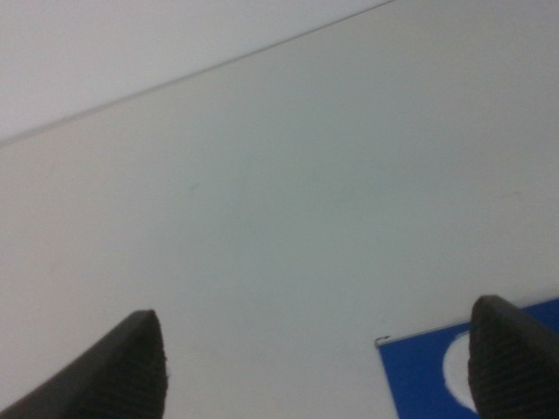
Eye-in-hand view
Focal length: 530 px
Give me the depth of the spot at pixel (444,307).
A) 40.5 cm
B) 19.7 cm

A)

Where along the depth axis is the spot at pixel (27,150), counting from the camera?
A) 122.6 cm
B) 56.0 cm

B)

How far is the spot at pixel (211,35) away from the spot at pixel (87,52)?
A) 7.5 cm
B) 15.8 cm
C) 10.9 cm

C)

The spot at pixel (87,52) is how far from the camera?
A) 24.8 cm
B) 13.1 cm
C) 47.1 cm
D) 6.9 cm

C)

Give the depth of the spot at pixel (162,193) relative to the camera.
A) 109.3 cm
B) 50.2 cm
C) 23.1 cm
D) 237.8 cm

B)

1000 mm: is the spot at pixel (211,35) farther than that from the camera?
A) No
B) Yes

A)

